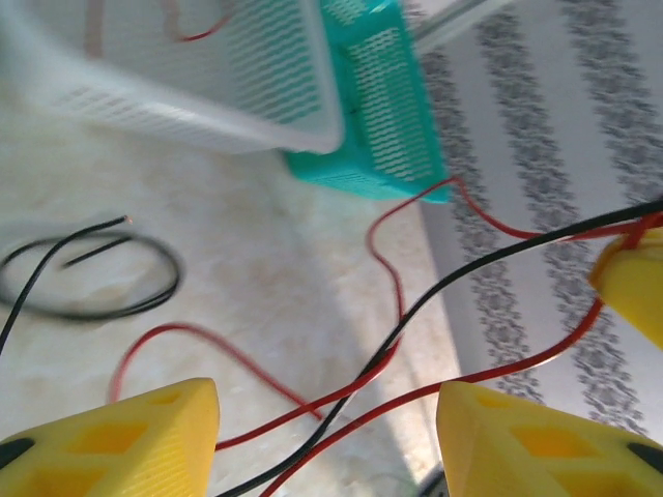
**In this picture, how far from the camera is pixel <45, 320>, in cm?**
Approx. 24.4 centimeters

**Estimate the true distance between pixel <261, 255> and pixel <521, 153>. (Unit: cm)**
Approx. 54.6 centimeters

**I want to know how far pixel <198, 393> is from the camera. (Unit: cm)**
Approx. 8.2 centimeters

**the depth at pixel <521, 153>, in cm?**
Approx. 71.7 centimeters

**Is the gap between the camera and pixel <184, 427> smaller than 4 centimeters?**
No

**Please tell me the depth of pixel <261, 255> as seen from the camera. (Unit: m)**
Approx. 0.404 meters

